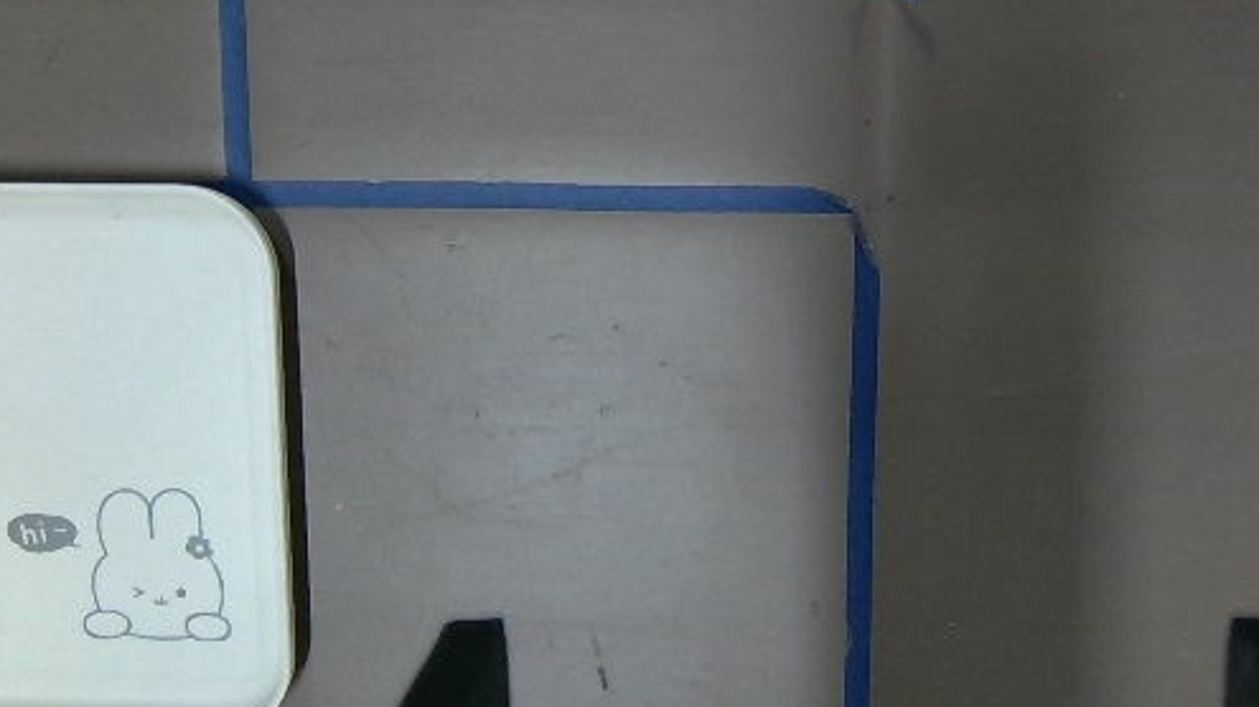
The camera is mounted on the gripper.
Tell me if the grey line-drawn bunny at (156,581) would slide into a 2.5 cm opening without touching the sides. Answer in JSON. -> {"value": false}
